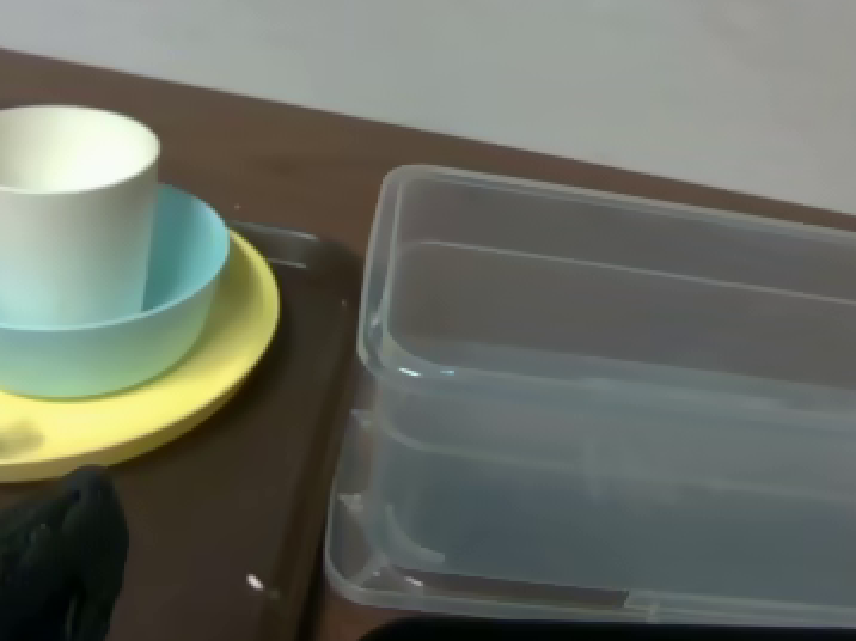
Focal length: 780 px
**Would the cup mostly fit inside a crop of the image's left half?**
yes

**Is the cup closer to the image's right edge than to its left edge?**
no

